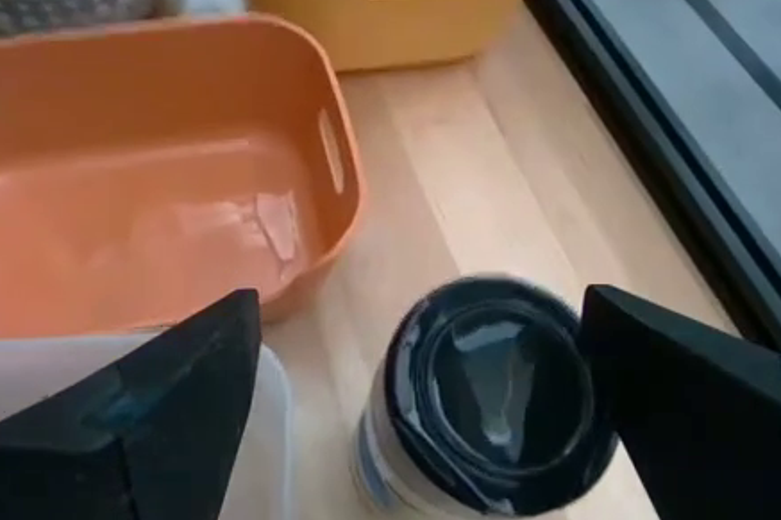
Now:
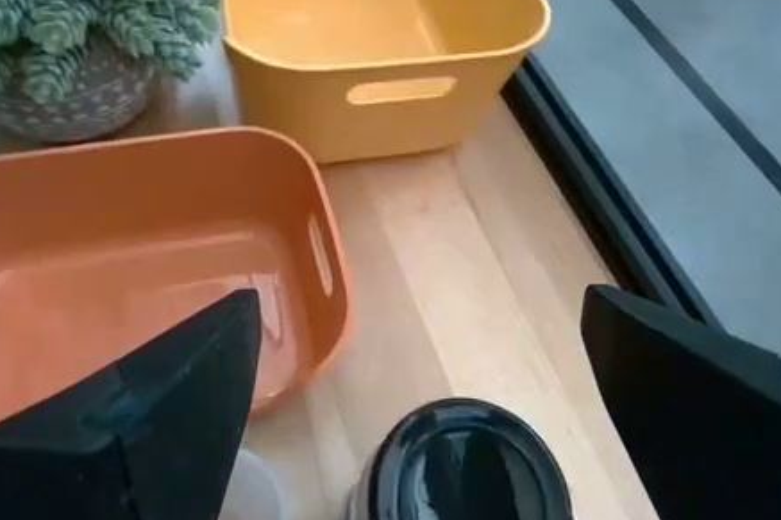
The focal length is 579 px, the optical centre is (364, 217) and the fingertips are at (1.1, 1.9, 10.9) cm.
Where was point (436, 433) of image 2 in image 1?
[455, 314]
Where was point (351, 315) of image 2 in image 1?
[362, 208]
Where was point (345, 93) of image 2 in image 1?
out of view
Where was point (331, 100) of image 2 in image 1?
out of view
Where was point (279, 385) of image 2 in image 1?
[287, 280]
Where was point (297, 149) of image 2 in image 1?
[308, 39]
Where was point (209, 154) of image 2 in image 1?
[215, 46]
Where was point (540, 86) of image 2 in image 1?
out of view
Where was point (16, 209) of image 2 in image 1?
[10, 105]
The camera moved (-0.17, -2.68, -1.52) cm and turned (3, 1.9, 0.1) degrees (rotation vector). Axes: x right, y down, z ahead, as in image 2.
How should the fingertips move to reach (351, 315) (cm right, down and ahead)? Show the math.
In image 1: (362, 208)
Lens distortion: small
Corrected for the turn = (362, 208) rotated by (-3, -1.9, -0.1) degrees = (343, 238)
Disparity in y = 238 - 315 = -77 px
Pixels from centre = 238 - 217 = 21 px
Depth = (focal length · move down - pixels from centre · move ahead) / disparity = (579 · (-2.68) - 21 · (-1.52)) / (-77) = (-1551.72 - (-31.92)) / (-77) = -1519.8 / (-77) = 19.7 cm
Right of the camera = (x - centre x) · depth / focal length = (351 - 364) · 19.7 / 579 = -0.4 cm
Down from the camera = (y - centre y) · depth / focal length = (315 - 217) · 19.7 / 579 = 3.3 cm
From the fingertips = (right, down, depth) - fingertips = (-0.4, 3.3, 19.7) - (1.1, 1.9, 10.9) = (-1.5, 1.4, 8.8) cm
If I closed now, would that point be between the fingertips? no
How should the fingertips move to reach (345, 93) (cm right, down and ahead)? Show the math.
In image 1: out of view, so can't triangulate
Depth by eye ≈ 23.9 cm
Right of the camera = (x - centre x) · depth / focal length = (345 - 364) · 23.9 / 579 = -0.8 cm
Down from the camera = (y - centre y) · depth / focal length = (93 - 217) · 23.9 / 579 = -5.1 cm
From the fingertips = (right, down, depth) - fingertips = (-0.8, -5.1, 23.9) - (1.1, 1.9, 10.9) = (-1.9, -7.0, 13.0) cm
If I closed now, would that point be between the fingertips? no
